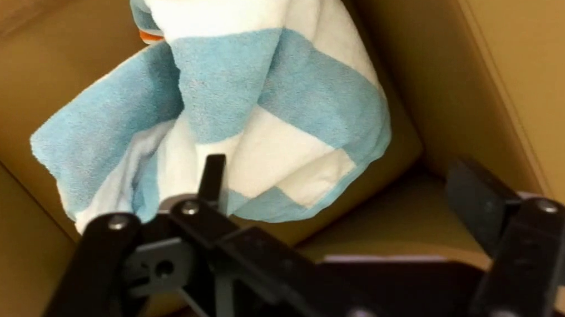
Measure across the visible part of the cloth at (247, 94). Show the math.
True size ≈ 38.9 cm
Edges: (34, 156), (370, 60)
Size in the image = √((370 - 34)² + (156 - 60)²) = 349 px
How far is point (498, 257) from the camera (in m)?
0.089
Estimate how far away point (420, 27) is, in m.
0.432
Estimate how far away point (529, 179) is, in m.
0.404
